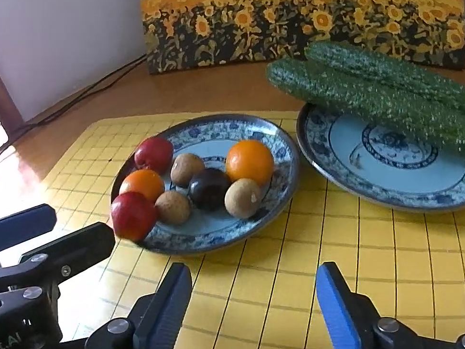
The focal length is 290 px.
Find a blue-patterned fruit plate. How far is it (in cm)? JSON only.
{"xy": [373, 162], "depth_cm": 21.1}
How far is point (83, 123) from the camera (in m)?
0.364
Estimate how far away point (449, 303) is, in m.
0.133
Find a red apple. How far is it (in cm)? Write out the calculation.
Pixel: (134, 215)
Opposite edges: (133, 191), (133, 241)
Apparent span = 241 - 191 = 50 px
Actual span: about 3.0 cm
Depth = focal length * actual span / apparent span = 290 * 3.0 / 50 = 17.4 cm
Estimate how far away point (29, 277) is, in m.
0.083
